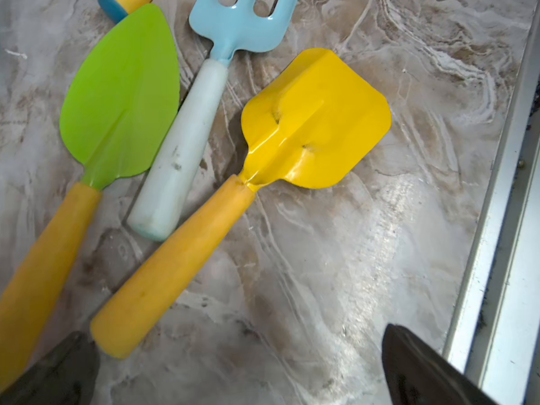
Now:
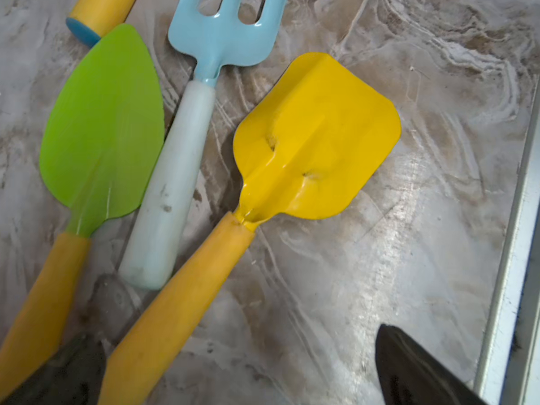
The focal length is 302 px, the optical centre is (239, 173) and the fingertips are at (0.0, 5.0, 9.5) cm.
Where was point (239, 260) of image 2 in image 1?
[239, 218]
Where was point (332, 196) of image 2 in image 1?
[327, 170]
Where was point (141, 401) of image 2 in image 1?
[138, 341]
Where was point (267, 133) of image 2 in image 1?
[273, 109]
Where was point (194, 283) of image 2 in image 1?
[198, 234]
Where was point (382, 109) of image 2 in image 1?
[376, 102]
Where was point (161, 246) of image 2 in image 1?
[169, 200]
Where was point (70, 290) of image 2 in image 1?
[78, 237]
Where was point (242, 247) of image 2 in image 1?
[243, 206]
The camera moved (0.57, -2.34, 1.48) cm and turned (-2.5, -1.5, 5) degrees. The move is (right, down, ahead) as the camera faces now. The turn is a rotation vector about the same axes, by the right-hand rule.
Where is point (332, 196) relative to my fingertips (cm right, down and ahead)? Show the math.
Match in image 1: (327, 170)
Lens distortion: small
Without the rotation = (327, 170) rotated by (2.5, 1.5, -5) degrees = (335, 149)
Shift in y = 149 − 196 = -47 px
Pixels from centre = 149 − 173 = -24 px
Depth = (focal length × move down − pixels from centre × move ahead) / shift = (302 × (-2.34) − (-24) × 1.48) / (-47) = (-706.68 − (-35.52)) / (-47) = -671.16 / (-47) = 14.3 cm
Right of the camera = (x − centre x) × depth / focal length = (332 − 239) × 14.3 / 302 = 4.4 cm
Down from the camera = (y − centre y) × depth / focal length = (196 − 173) × 14.3 / 302 = 1.1 cm
From the fingertips = (right, down, depth) − fingertips = (4.4, 1.1, 14.3) − (0.0, 5.0, 9.5) = (4.4, -3.9, 4.8) cm
Would closing now pinch that exact spot? no
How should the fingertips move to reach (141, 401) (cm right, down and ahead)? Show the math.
Match in image 1: (138, 341)
Lens distortion: small
Without the rotation = (138, 341) rotated by (2.5, 1.5, -5) degrees = (163, 330)
Shift in y = 330 − 401 = -71 px
Pixels from centre = 330 − 173 = 157 px
Depth = (focal length × move down − pixels from centre × move ahead) / shift = (302 × (-2.34) − 157 × 1.48) / (-71) = (-706.68 − 232.36) / (-71) = -939.04 / (-71) = 13.2 cm
Right of the camera ≈ -4.3 cm
Down from the camera ≈ 9.3 cm
From the fingertips = (right, down, depth) − fingertips = (-4.3, 9.3, 13.2) − (0.0, 5.0, 9.5) = (-4.3, 4.3, 3.7) cm
Would closing now pinch that exact spot? no
